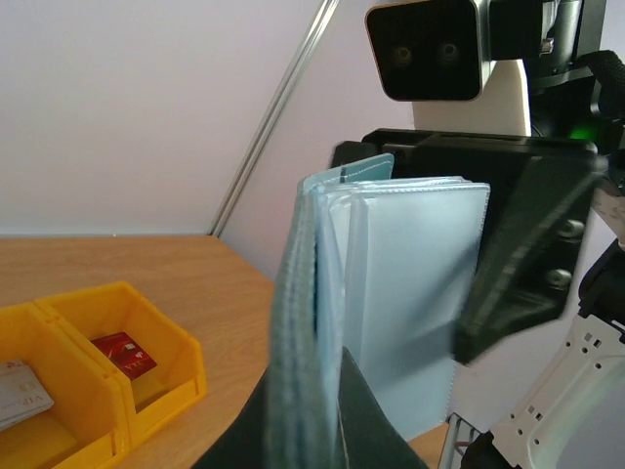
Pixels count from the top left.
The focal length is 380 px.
measured fingertip distance to the yellow bin at (92, 313): 44.7 cm
L/R offset to the red card at (122, 351): left 23.2 cm
fingertip plane to the red card at (122, 351): 27.7 cm
